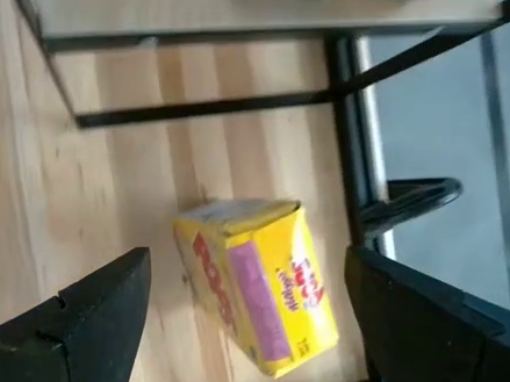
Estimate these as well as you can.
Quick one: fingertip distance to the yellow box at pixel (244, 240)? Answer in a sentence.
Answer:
Measured from the fingertips, the yellow box at pixel (244, 240) is 53 millimeters away.
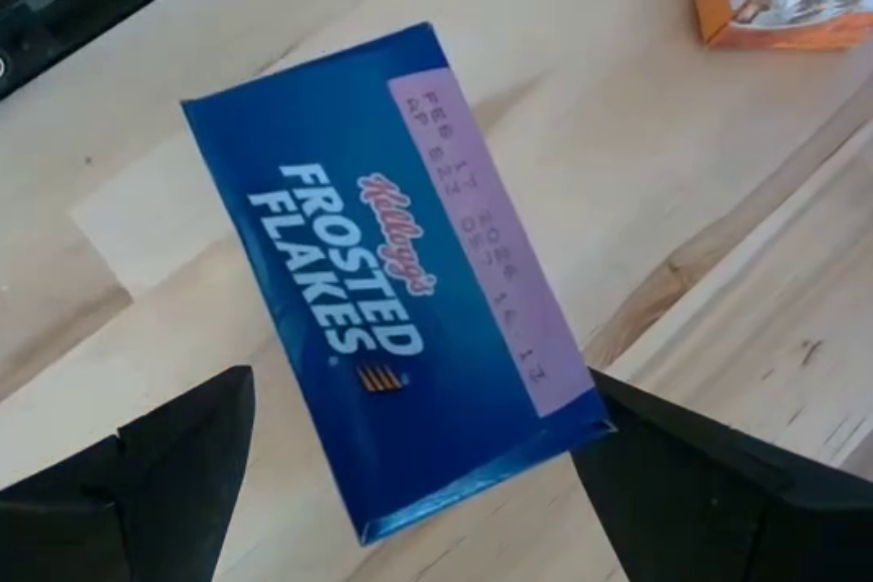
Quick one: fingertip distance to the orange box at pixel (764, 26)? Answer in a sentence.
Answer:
Measured from the fingertips, the orange box at pixel (764, 26) is 227 millimeters away.
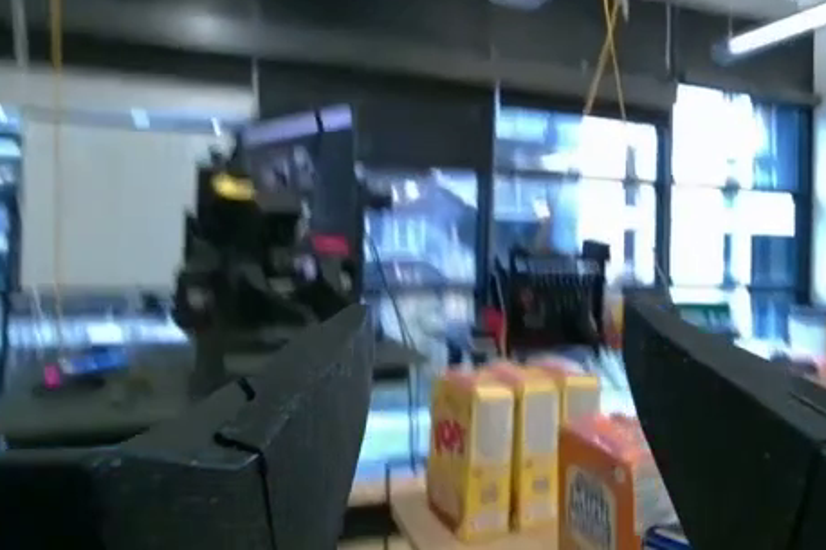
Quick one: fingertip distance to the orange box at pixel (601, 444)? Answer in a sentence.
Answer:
Measured from the fingertips, the orange box at pixel (601, 444) is 285 millimeters away.
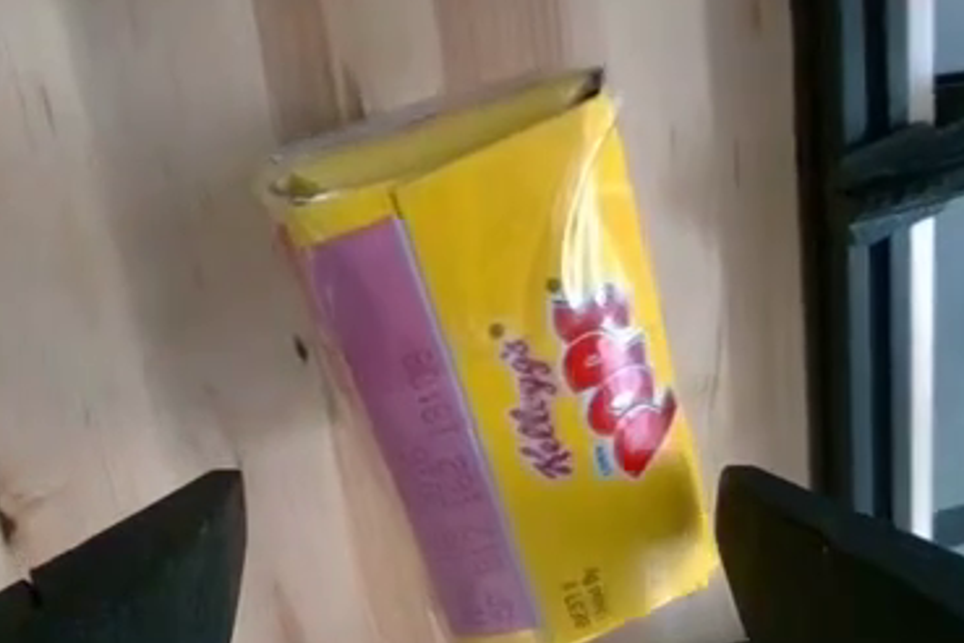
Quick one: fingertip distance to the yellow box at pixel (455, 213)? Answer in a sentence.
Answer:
Measured from the fingertips, the yellow box at pixel (455, 213) is 38 millimeters away.
